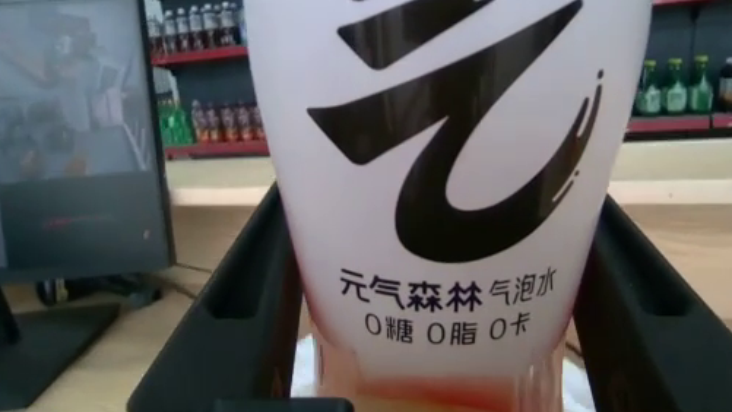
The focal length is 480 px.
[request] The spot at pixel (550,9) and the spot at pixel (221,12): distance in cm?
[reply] Approximately 208.7 centimeters.
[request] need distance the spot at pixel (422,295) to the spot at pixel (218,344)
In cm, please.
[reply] Approximately 3.3 centimeters.
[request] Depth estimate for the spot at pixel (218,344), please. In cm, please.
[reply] Approximately 7.7 centimeters.
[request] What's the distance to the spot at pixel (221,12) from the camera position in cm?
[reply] Approximately 191.2 centimeters.
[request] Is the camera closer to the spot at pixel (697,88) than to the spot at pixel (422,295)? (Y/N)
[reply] N.
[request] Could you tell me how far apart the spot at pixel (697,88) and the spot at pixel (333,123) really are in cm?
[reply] Approximately 193.6 centimeters.
